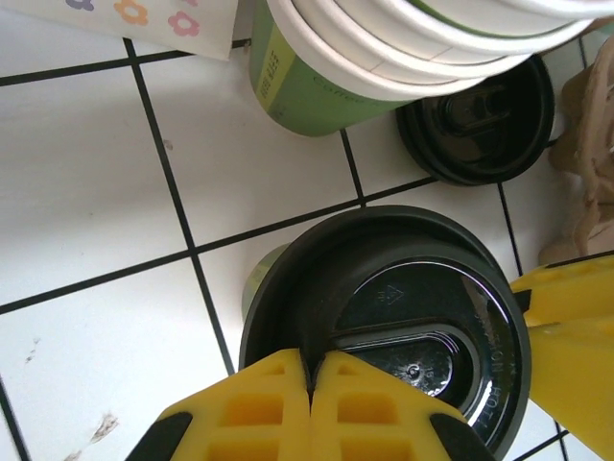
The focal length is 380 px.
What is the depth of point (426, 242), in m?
0.088
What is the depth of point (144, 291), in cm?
18.3
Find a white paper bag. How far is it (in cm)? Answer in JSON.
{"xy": [195, 26], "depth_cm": 17.9}
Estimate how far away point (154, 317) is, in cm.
18.5
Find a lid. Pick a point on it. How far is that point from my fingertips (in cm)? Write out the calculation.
Where the fingertips would meet: at (310, 370), depth ≈ 9.4 cm
Lid: at (481, 134), depth ≈ 21.2 cm
Forward = object depth - fingertip depth = 21.2 - 9.4 = 11.8 cm
Right of the fingertips ≈ 9.7 cm
Down from the fingertips ≈ -8.9 cm
Total distance = sqrt(forward^2 + right^2 + down^2) = sqrt(11.8^2 + 9.7^2 + (-8.9)^2) = 17.7 cm
